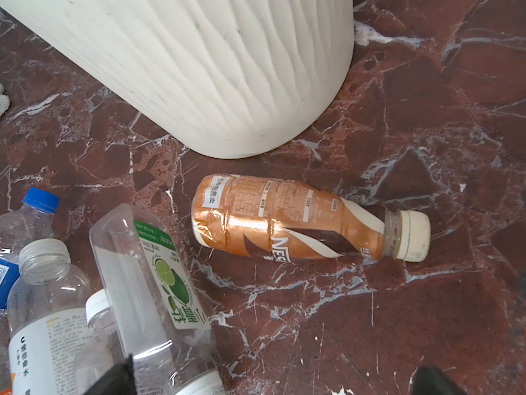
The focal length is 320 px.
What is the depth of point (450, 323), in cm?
21.1
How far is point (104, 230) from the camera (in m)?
0.254
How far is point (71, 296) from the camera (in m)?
0.288
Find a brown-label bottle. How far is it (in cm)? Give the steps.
Position in the image: (260, 217)
Edge pixels: (192, 211), (429, 236)
Size in the image = √((429 - 192)² + (236 - 211)²) = 238 px
Real size ≈ 16.3 cm
Depth = focal length × real size / size in the image = 320 × 16.3 / 238 = 21.9 cm
